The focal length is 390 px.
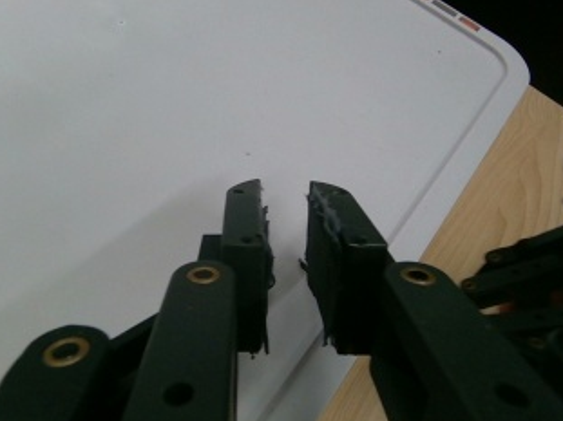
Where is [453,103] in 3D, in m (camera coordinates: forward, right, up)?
(0.158, 0.066, 0.041)

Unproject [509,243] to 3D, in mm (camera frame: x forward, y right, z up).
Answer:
(360, 198, -29)

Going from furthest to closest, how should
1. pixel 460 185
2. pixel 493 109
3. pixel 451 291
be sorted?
pixel 493 109 → pixel 460 185 → pixel 451 291

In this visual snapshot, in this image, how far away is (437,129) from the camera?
0.151 metres

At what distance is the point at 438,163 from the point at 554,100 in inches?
18.39

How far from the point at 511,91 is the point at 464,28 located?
0.114 ft

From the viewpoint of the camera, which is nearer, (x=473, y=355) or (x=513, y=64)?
(x=473, y=355)

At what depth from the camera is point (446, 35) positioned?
175mm

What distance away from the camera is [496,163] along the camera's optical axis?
1.336 ft

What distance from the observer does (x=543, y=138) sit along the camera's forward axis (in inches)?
17.49

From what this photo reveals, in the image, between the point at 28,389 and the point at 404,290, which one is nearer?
the point at 28,389

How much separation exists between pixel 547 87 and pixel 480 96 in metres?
0.431

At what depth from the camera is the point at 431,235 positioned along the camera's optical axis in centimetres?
12.7

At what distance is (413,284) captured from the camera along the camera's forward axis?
0.236 feet

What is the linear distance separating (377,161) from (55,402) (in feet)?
0.389

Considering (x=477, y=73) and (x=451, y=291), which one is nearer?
(x=451, y=291)

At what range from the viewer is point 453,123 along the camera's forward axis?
0.154 meters

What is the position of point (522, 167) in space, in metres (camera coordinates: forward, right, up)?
(0.414, 0.239, 0.044)

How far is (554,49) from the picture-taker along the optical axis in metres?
0.478

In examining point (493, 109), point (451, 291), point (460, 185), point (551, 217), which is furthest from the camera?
point (551, 217)

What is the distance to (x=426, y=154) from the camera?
0.145 metres

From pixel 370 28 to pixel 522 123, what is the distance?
1.172ft

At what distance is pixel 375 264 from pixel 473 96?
0.116m
